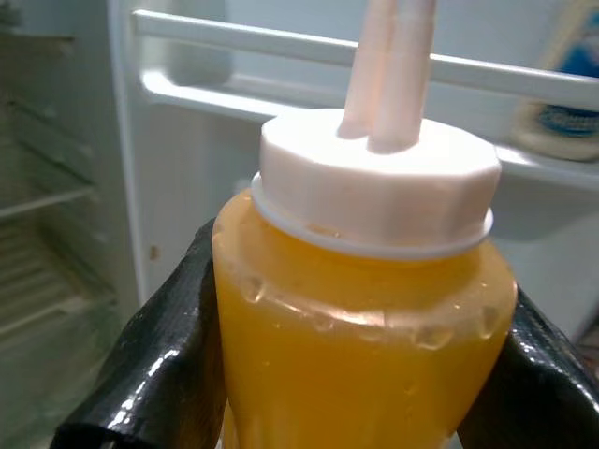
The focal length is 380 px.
**how far between the surface at (469,238) and the surface at (183,368)**
48mm

**What is the distance between the camera and the surface at (137,106)?**
271mm

**Tell me which of the surface at (268,413) and the surface at (48,321) sits nearer to the lens.**
The surface at (268,413)

**Okay, the surface at (108,300) versus the surface at (183,368): which one's closer to the camera?**
The surface at (183,368)

**Depth reading at the surface at (449,134)?**
65mm

**depth from camera for the surface at (469,238)**
61mm

